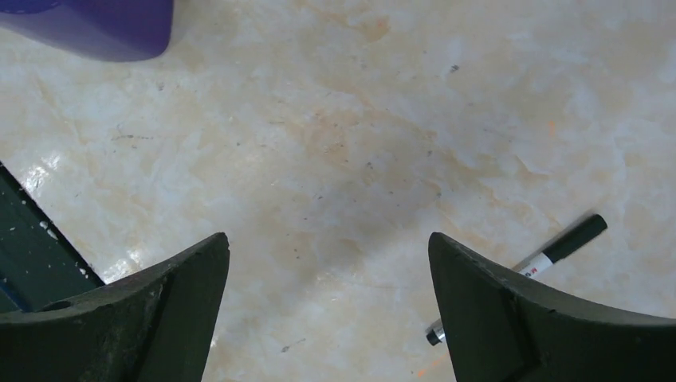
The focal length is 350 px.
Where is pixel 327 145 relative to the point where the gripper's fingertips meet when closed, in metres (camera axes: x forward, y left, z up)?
(0.089, 0.004, 0.054)

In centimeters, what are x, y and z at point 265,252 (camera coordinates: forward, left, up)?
(25.4, 5.3, -4.4)

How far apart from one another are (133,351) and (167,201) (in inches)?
7.75

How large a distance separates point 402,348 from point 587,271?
0.468 ft

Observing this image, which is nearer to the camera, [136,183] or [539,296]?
[539,296]

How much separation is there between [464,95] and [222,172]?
17.5 cm

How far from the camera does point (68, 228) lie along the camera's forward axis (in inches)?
10.37

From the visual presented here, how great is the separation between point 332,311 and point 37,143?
253mm

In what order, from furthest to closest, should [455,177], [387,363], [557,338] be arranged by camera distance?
[387,363]
[455,177]
[557,338]

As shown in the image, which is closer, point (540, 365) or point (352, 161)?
point (540, 365)

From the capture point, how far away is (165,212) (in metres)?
0.256

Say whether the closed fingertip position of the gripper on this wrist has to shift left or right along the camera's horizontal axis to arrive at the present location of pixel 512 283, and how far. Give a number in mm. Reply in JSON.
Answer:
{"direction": "right", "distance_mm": 49}

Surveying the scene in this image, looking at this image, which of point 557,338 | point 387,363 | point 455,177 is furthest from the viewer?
point 387,363

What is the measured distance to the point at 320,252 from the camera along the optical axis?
0.251 meters

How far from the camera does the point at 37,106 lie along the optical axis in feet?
0.820

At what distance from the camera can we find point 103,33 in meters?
0.186

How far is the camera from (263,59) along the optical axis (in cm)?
23.2

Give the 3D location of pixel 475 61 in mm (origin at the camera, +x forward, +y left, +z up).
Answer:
(223, -89, 86)

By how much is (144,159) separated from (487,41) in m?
0.250

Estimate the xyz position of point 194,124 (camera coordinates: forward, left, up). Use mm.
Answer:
(243, 102, 49)

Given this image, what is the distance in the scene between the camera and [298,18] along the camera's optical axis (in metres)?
0.227

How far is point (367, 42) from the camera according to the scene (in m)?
0.226

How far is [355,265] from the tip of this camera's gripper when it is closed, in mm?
108

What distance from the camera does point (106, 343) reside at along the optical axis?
0.222 ft

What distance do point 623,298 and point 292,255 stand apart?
237 mm

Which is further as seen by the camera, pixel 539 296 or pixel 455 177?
pixel 455 177

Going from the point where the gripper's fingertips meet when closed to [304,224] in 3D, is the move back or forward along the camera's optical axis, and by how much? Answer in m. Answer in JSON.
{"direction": "forward", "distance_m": 0.100}
